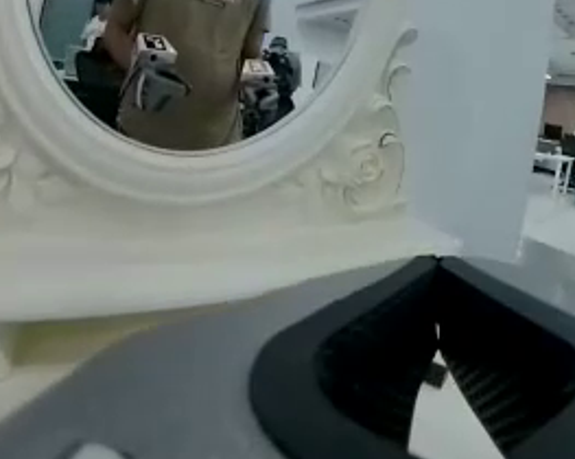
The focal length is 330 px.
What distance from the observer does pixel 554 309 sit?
60 mm

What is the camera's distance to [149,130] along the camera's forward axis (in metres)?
0.406

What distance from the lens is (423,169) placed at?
577 mm

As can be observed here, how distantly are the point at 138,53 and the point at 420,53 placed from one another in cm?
42.1

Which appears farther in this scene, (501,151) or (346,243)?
(501,151)

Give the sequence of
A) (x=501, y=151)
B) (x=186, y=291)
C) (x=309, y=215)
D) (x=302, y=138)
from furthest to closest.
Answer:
(x=501, y=151) → (x=309, y=215) → (x=302, y=138) → (x=186, y=291)

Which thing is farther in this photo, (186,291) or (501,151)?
(501,151)

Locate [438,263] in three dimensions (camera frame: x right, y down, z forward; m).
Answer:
(0.047, 0.013, 0.104)

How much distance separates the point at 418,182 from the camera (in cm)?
58.2

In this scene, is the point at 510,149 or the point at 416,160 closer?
the point at 416,160

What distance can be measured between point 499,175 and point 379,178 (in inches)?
16.54

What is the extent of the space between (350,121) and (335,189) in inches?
4.15

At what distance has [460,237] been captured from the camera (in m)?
0.718

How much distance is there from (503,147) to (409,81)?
0.398 meters

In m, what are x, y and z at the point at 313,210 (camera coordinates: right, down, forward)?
(0.037, -0.027, 0.512)

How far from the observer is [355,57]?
0.435 m

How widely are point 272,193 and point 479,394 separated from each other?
400 mm

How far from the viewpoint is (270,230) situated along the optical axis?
1.624 feet

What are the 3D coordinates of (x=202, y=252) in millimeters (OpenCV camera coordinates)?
(-100, 29, 437)

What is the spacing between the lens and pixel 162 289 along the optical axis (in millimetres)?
357

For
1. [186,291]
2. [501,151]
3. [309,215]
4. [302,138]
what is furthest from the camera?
[501,151]

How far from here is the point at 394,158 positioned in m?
0.525

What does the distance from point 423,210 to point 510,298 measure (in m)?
0.584
